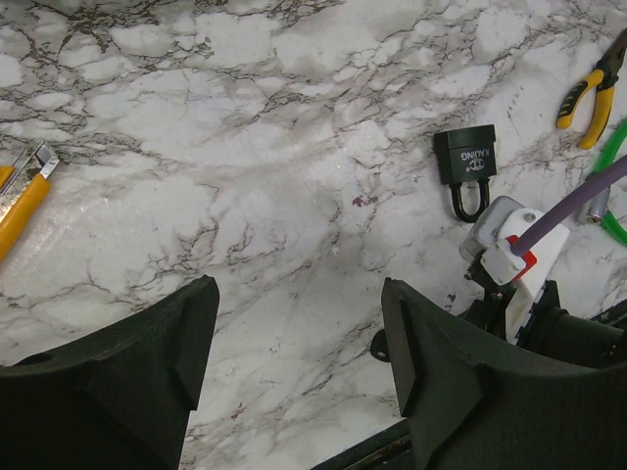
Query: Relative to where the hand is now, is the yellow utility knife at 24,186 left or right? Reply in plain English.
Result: Measured against the claw, the yellow utility knife at 24,186 lies left.
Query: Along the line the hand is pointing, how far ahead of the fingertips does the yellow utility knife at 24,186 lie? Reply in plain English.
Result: The remaining forward travel before the fingers are even with the yellow utility knife at 24,186 is 0.100 meters.
